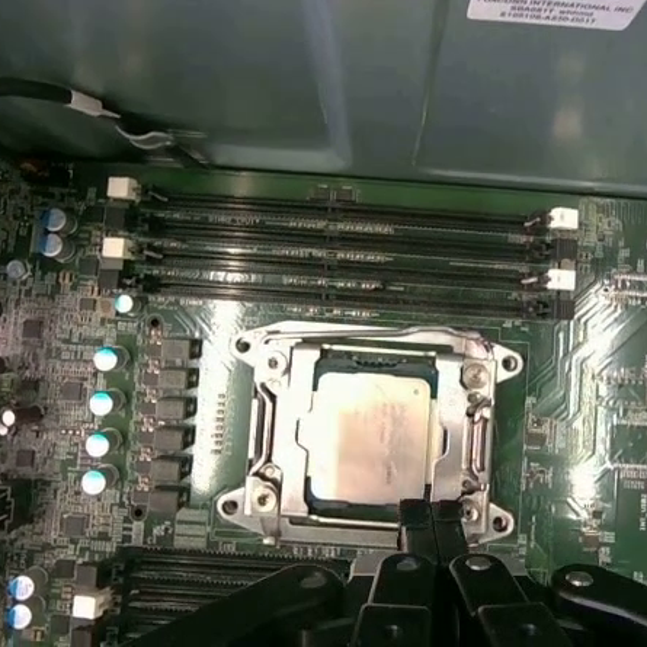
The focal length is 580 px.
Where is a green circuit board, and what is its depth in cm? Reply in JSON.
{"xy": [630, 314], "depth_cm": 20.7}
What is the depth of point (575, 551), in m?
0.201
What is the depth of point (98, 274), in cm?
20.4
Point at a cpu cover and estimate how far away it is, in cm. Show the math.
Pixel: (483, 436)
Edges: (251, 428), (492, 441)
Apparent span = √((492 − 251)² + (441 − 428)²) = 241 px
True span ≈ 8.2 cm
Distance = focal length × true span ÷ apparent span = 580 × 8.2 ÷ 241 = 19.7 cm
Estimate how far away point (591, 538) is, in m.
0.201
